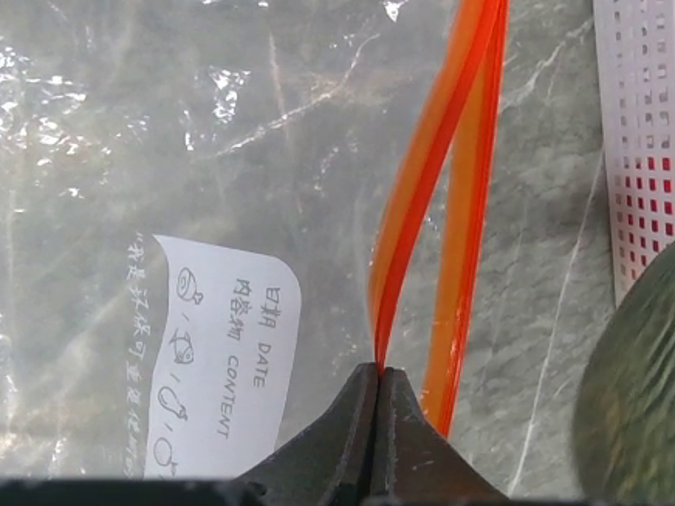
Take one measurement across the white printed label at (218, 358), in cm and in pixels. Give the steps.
Actual size ≈ 6.5 cm
Endpoints: (158, 356), (293, 362)
Size in the image = √((293 - 158)² + (362 - 356)²) = 135 px
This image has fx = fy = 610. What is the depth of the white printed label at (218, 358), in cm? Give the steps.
Distance from the camera = focal length × actual size / size in the image = 610 × 6.5 / 135 = 29.4 cm
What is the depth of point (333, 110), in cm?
29.8
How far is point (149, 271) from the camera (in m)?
0.28
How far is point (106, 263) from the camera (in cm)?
27.4
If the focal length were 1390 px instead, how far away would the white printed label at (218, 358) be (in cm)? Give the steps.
Distance from the camera = focal length × actual size / size in the image = 1390 × 6.5 / 135 = 66.9 cm
